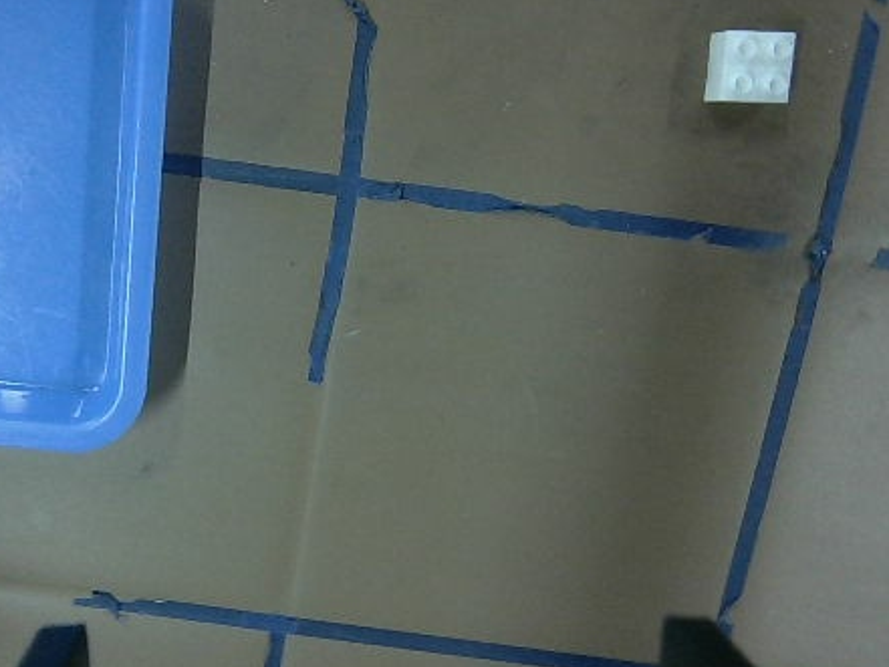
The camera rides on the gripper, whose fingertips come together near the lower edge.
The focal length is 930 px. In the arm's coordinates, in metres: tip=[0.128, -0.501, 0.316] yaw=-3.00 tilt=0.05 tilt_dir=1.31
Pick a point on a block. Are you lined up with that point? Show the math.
Block: at (750, 63)
Going straight down, the gripper lands at: (337, 333)
Offset right in the picture ≈ 0.193 m
Offset up in the picture ≈ 0.128 m
Picture right, in the arm's axes = (cos(yaw), sin(yaw)) = (cos(-3.00), sin(-3.00)) = (-0.990, -0.141)
Picture up, in the arm's axes = (-sin(yaw), cos(yaw)) = (0.141, -0.990)
Move = offset right · picture right + offset up · picture up = 0.193 · (-0.990, -0.141) + 0.128 · (0.141, -0.990) = (-0.173, -0.154) m
New position = tip + move = (0.128, -0.501) + (-0.173, -0.154) = (-0.045, -0.655) m
Distance to move = √((-0.173)² + (-0.154)²) = 0.232 m
Lined up (within 0.02 m)? 0.232 ≥ 0.02, so no
